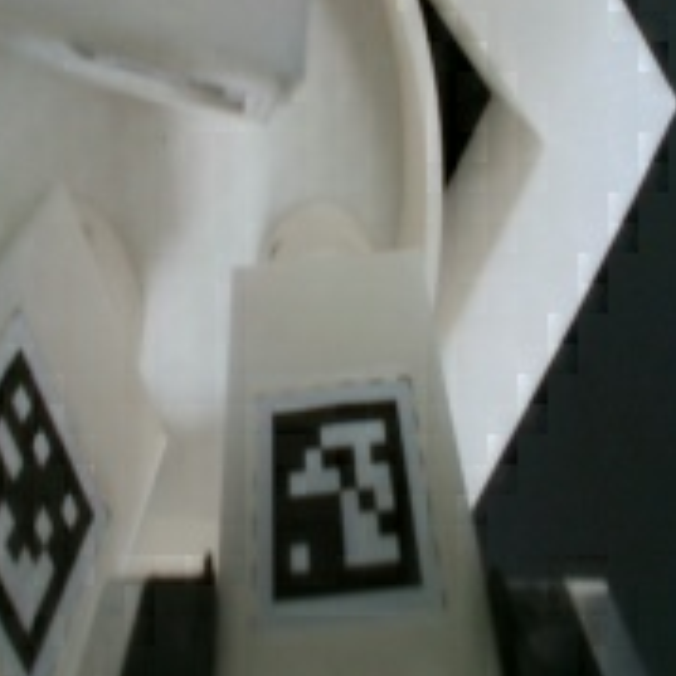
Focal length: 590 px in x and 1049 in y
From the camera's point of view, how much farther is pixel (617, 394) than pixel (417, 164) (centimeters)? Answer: 4.7 cm.
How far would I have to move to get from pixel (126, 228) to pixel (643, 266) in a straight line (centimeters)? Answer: 13.4 cm.
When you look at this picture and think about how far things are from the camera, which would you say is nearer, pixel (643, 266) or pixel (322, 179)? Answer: Pixel (322, 179).
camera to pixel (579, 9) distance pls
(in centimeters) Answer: 11.7 cm.
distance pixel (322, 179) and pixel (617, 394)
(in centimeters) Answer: 9.2 cm.
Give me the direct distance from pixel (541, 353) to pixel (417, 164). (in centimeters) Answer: 3.6 cm.
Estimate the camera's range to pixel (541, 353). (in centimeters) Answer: 13.2 cm.
